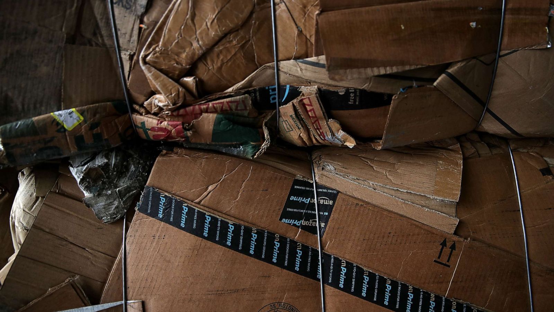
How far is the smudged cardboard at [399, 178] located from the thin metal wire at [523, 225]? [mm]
Estimated: 302 mm.
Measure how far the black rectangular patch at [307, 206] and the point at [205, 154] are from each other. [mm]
About 269 mm, straight-line.
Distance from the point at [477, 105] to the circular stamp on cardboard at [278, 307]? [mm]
625 mm or so.
